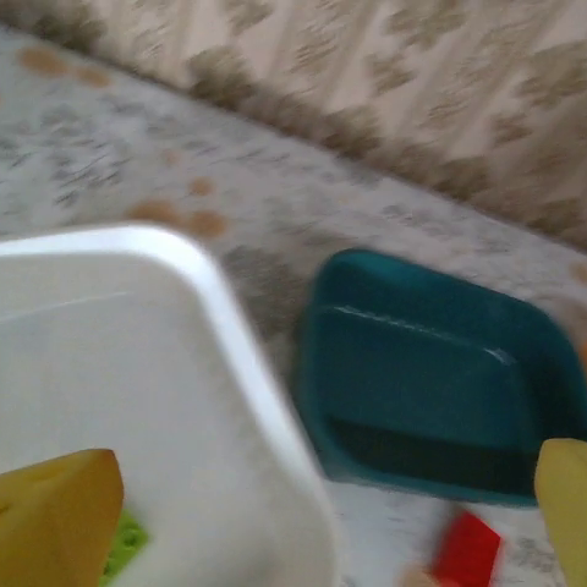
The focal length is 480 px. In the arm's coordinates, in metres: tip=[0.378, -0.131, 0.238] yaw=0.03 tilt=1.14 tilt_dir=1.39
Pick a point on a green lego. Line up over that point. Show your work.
Green lego: at (125, 543)
Spot straight below the gripper: (156, 578)
Offset right in the image: about -0.021 m
Offset up in the image: about 0.013 m
Image right, in the arm's axes = (cos(yaw), sin(yaw)) = (cos(0.03), sin(0.03)) = (1.000, 0.030)
Image up, in the arm's axes = (-sin(yaw), cos(yaw)) = (-0.030, 1.000)
Move = offset right * image right + offset up * image up = -0.021 * (1.000, 0.030) + 0.013 * (-0.030, 1.000) = (-0.021, 0.012) m
Goal = tip + move = (0.378, -0.131) + (-0.021, 0.012) = (0.357, -0.119) m
Length of the move = sqrt((-0.021)^2 + 0.012^2) = 0.024 m
Already lined up (within 0.02 m)? 0.024 >= 0.02, so no
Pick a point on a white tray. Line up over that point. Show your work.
White tray: at (108, 367)
Spot straight below the gripper: (156, 578)
Offset right in the image: about -0.052 m
Offset up in the image: about 0.112 m
Image right, in the arm's axes = (cos(yaw), sin(yaw)) = (cos(0.03), sin(0.03)) = (1.000, 0.030)
Image up, in the arm's axes = (-sin(yaw), cos(yaw)) = (-0.030, 1.000)
Move = offset right * image right + offset up * image up = -0.052 * (1.000, 0.030) + 0.112 * (-0.030, 1.000) = (-0.055, 0.110) m
Goal = tip + move = (0.378, -0.131) + (-0.055, 0.110) = (0.323, -0.021) m
Length of the move = sqrt((-0.055)^2 + 0.110^2) = 0.123 m
Already lined up (within 0.02 m)? 0.123 >= 0.02, so no
